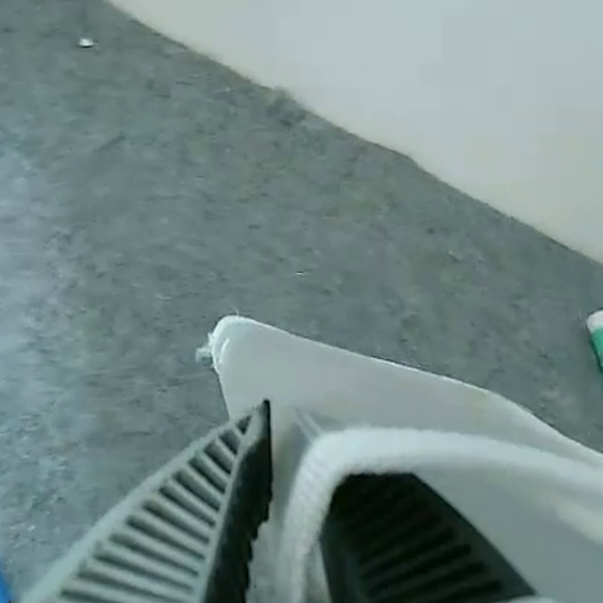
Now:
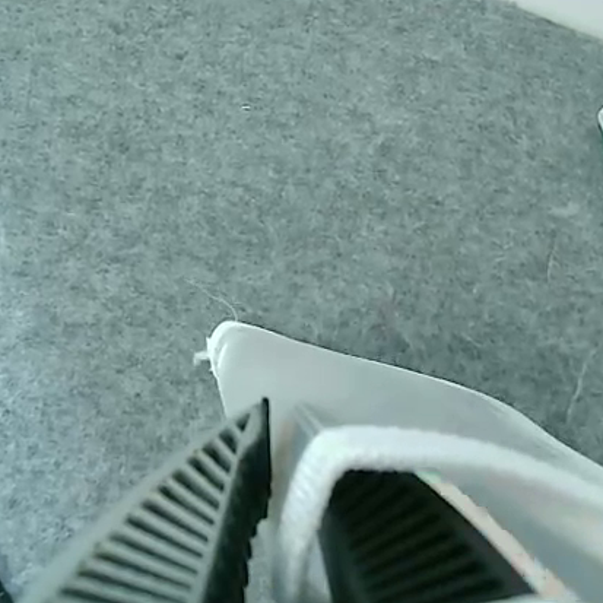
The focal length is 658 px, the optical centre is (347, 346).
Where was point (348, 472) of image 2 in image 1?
moved
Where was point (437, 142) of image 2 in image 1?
[451, 323]
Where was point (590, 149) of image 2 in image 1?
[579, 347]
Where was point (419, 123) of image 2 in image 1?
[439, 306]
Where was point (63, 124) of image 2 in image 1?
[153, 264]
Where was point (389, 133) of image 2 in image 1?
[413, 310]
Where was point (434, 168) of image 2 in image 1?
[447, 344]
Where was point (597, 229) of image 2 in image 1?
[580, 413]
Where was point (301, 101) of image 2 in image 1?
[345, 275]
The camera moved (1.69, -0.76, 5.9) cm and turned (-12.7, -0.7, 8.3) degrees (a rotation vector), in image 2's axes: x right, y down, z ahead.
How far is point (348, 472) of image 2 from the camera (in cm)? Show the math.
In image 1: it moved, so can't triangulate
Depth ≈ 11.4 cm
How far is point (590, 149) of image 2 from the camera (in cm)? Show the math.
In image 1: (579, 347)
Lens distortion: small
Without the rotation = (579, 347) rotated by (12.7, 0.7, -8.3) degrees = (582, 163)
Disparity in y = 163 − 149 = 14 px
Pixels from centre = 163 − 346 = -183 px
Depth = (focal length × move down − pixels from centre × move ahead) / disparity = (658 × (-0.76) − (-183) × 5.9) / 14 = (-500.08 − (-1079.7)) / 14 = 579.62 / 14 = 41.4 cm
